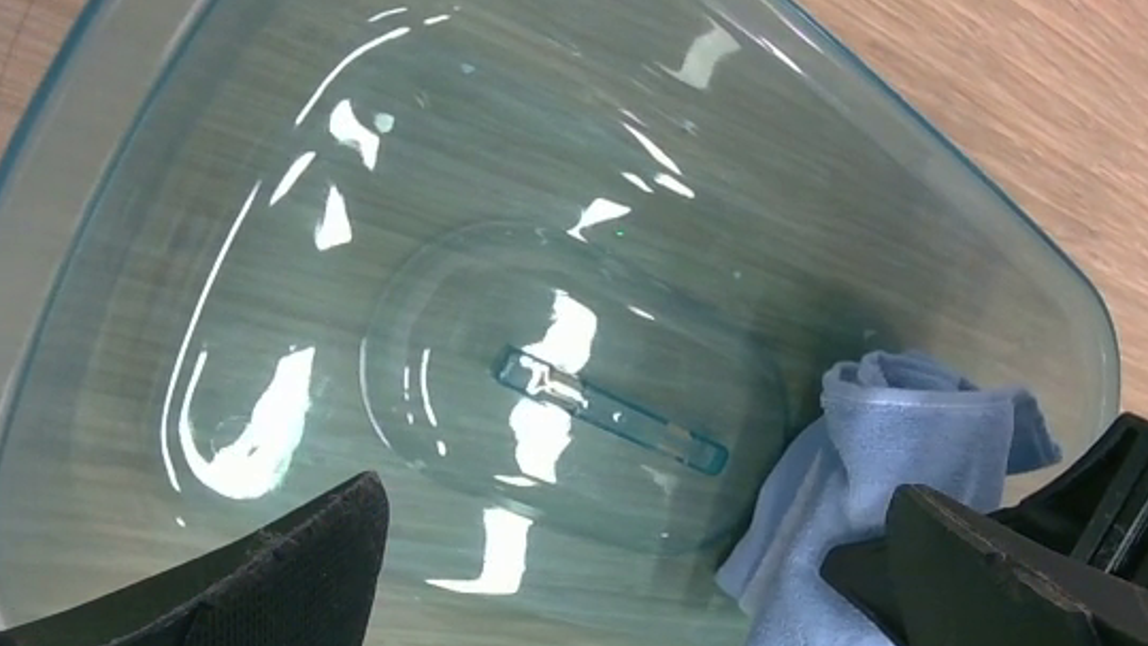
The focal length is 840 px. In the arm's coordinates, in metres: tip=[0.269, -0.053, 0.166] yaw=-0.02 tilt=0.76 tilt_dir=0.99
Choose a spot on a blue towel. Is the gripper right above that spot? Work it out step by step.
Blue towel: pixel (906, 421)
Going straight down, the gripper lands at: (441, 343)
Offset right in the picture ≈ 0.146 m
Offset up in the picture ≈ -0.028 m
Picture right, in the arm's axes = (cos(yaw), sin(yaw)) = (cos(-0.02), sin(-0.02)) = (1.000, -0.020)
Picture up, in the arm's axes = (-sin(yaw), cos(yaw)) = (0.020, 1.000)
Move = offset right × picture right + offset up × picture up = 0.146 × (1.000, -0.020) + (-0.028) × (0.020, 1.000) = (0.145, -0.031) m
New position = tip + move = (0.269, -0.053) + (0.145, -0.031) = (0.414, -0.084) m
Length of the move = √(0.145² + (-0.031)²) = 0.148 m
Lined up (within 0.02 m)? 0.148 ≥ 0.02, so no
